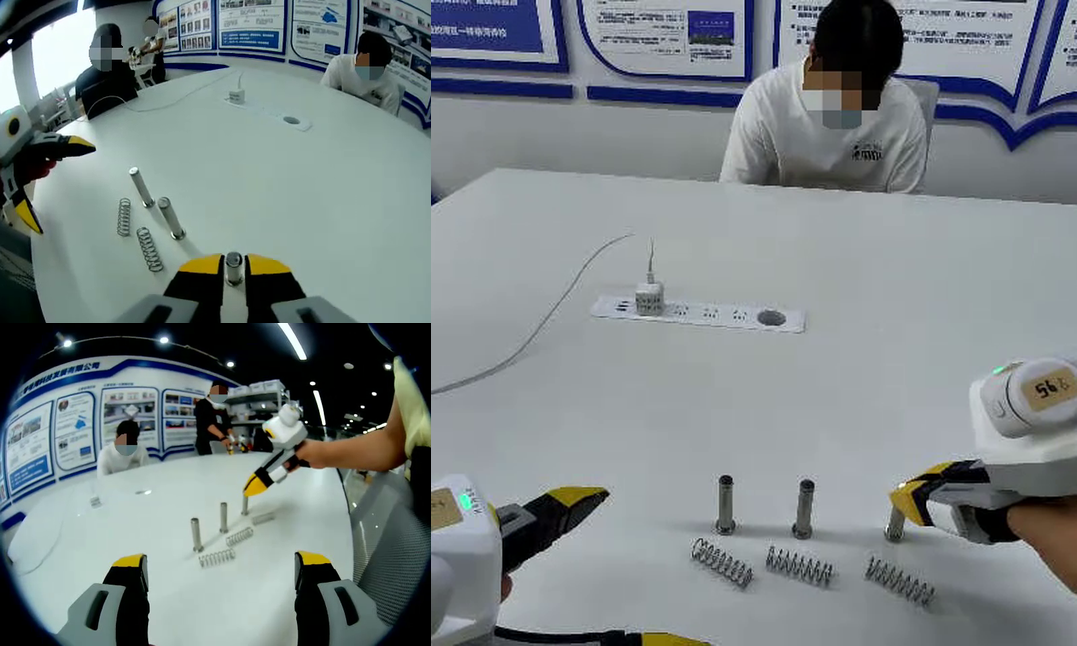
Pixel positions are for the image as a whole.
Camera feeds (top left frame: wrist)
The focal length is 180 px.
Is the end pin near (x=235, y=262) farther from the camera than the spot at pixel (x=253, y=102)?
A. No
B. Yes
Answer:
A
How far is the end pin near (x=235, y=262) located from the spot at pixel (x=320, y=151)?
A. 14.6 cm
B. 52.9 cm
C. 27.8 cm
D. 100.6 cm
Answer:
C
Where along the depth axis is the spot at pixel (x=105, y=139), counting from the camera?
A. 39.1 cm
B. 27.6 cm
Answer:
A
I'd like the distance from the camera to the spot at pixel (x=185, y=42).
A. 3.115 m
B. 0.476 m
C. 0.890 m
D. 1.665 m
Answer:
A
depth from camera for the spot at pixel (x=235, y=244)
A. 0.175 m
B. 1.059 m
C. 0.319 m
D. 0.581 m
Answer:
A
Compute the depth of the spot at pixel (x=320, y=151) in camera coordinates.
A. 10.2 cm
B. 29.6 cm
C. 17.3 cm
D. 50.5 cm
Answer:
B
